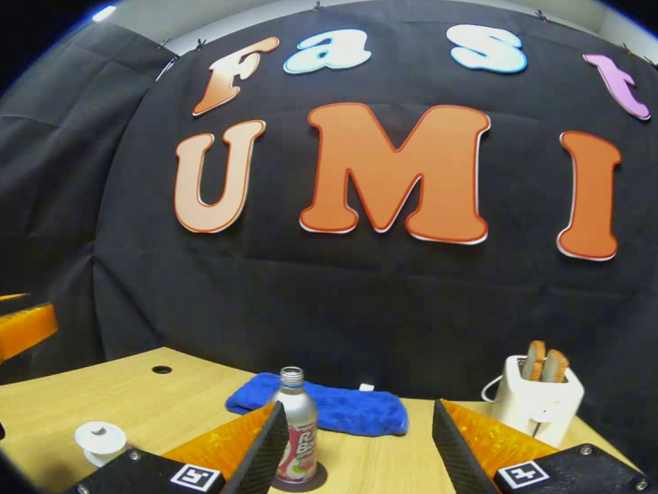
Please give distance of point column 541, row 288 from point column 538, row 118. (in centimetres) 40.1
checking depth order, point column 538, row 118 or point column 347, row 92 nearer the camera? point column 538, row 118
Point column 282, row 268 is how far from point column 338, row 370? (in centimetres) 28.3
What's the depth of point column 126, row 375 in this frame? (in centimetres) 53.9
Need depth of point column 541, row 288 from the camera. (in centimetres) 43.5
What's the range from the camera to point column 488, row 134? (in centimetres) 46.5
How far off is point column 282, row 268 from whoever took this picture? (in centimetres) 61.7
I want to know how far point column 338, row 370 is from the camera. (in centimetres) 57.5
